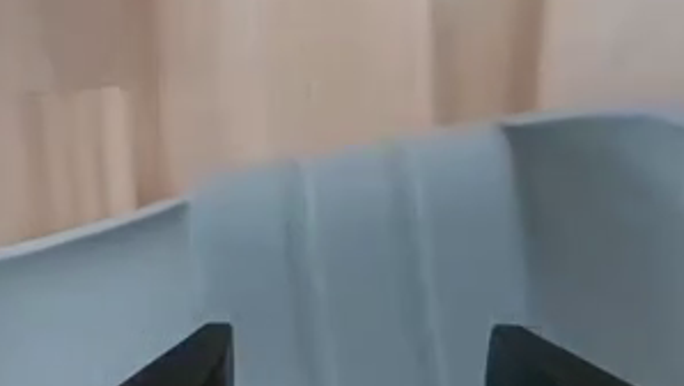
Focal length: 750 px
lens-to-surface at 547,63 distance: 8 inches.
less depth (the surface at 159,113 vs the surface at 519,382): The surface at 519,382.
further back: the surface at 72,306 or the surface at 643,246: The surface at 72,306.
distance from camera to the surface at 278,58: 9 inches.
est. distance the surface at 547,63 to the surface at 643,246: 2 inches.
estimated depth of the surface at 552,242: 8 inches.
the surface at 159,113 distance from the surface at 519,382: 7 inches.
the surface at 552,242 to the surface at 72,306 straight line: 6 inches.
